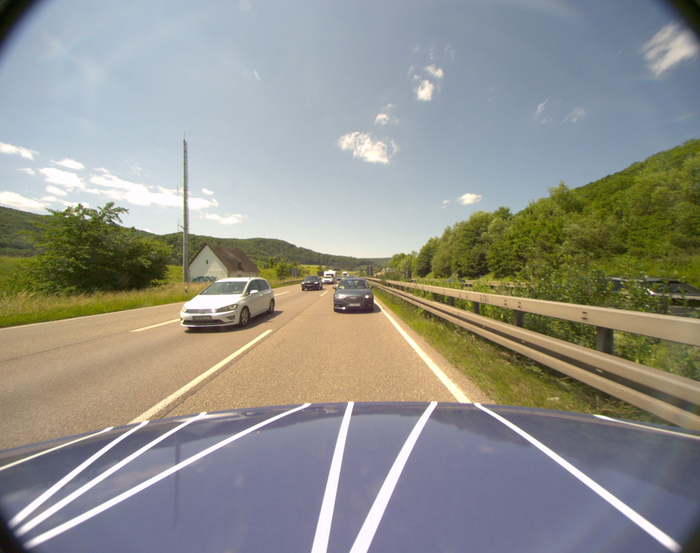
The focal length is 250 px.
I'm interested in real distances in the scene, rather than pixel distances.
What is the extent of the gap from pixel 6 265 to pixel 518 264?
55648mm

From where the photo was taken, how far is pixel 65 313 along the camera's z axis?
10972 millimetres

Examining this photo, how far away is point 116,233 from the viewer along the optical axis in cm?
2154

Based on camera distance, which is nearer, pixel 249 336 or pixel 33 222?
pixel 249 336

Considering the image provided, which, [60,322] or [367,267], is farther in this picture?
[367,267]

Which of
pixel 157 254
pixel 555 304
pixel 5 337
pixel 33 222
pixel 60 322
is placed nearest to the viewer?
pixel 555 304

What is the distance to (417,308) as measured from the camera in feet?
27.2

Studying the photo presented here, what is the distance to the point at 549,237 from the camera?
32576 millimetres

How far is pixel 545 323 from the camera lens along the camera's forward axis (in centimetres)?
302

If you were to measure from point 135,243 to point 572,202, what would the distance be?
1989 inches

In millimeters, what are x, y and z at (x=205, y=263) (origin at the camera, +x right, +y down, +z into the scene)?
(-22530, -2414, 37987)

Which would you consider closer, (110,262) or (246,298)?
(246,298)

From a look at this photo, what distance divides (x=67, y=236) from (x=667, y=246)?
46755mm

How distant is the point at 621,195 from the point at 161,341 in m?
40.7

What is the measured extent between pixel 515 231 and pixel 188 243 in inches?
1796

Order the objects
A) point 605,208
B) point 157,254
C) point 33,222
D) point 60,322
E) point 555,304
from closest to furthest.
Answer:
point 555,304
point 60,322
point 33,222
point 157,254
point 605,208

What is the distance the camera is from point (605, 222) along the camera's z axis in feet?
83.3

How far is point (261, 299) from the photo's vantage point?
9072mm

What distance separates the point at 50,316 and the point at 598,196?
4663 cm

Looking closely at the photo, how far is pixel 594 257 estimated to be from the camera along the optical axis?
25267 mm

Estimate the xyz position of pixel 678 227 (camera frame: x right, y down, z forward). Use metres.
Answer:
(28.04, -4.43, 21.09)

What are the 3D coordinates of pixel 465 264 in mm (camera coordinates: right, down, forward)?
(22794, -2967, 49114)

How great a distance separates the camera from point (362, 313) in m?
10.5
